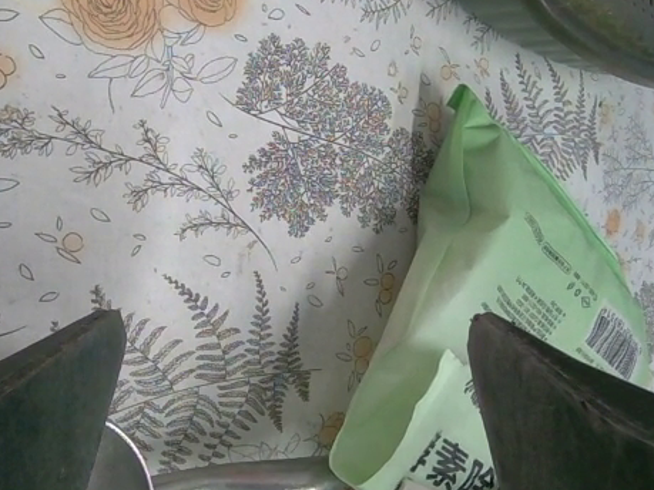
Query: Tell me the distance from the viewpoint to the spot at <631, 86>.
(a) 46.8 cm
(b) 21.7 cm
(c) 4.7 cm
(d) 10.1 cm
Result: a
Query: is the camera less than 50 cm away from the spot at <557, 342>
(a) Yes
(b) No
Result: a
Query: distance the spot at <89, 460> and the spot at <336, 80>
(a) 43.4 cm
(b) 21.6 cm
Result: b
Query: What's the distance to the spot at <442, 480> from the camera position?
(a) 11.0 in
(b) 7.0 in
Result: a
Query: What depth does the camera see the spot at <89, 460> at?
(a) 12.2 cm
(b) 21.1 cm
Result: a
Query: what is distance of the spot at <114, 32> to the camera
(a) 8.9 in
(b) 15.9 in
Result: a
